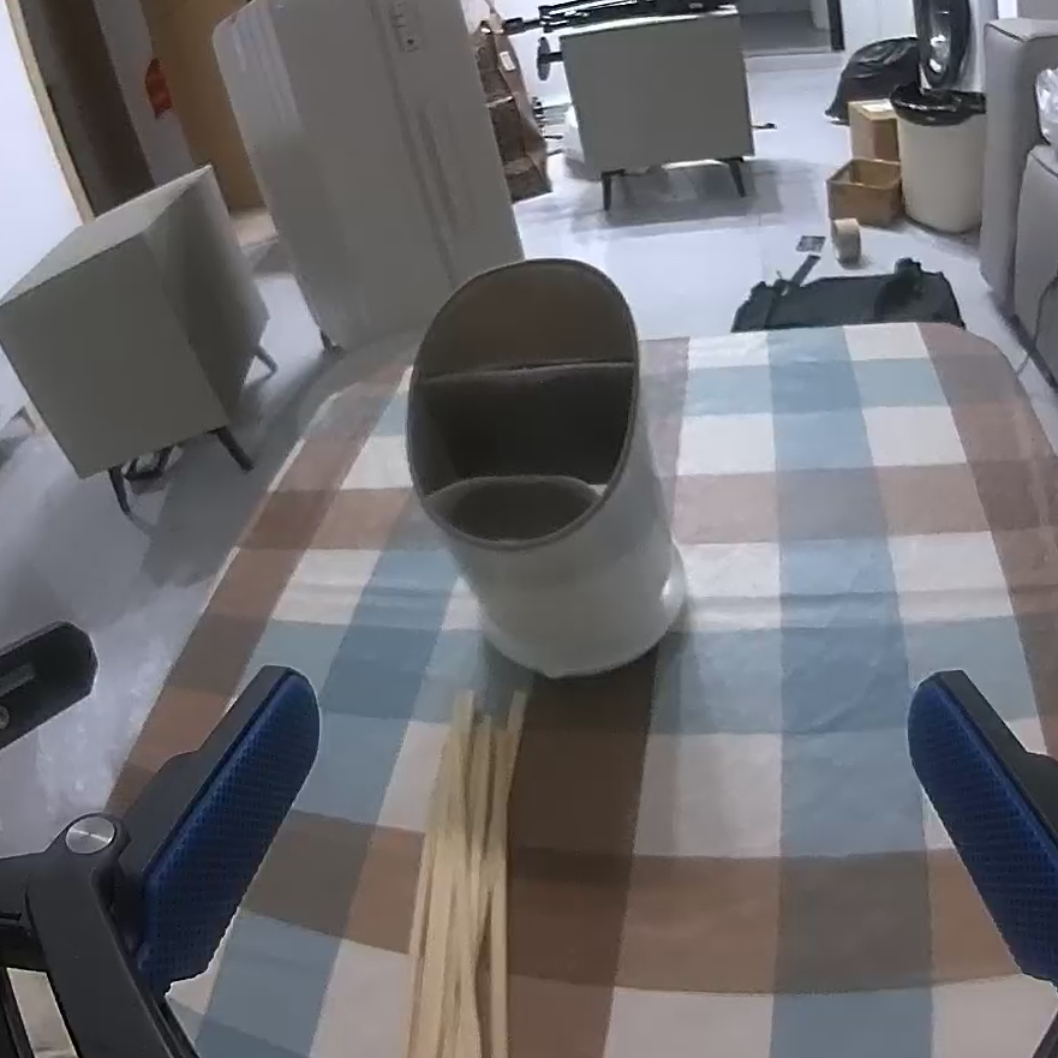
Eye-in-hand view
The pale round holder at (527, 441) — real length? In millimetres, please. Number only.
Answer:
202
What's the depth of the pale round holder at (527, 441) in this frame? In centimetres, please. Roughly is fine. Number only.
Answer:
35
